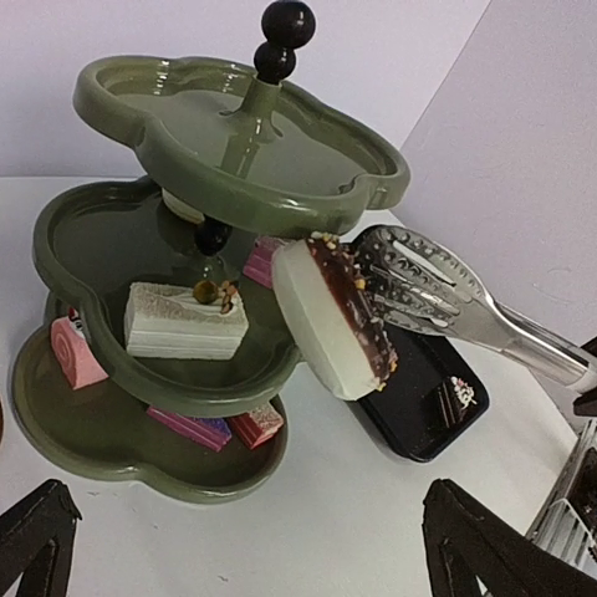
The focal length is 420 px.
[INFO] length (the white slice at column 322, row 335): 63mm.
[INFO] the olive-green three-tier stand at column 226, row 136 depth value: 216mm.
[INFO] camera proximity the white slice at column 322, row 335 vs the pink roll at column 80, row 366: The white slice.
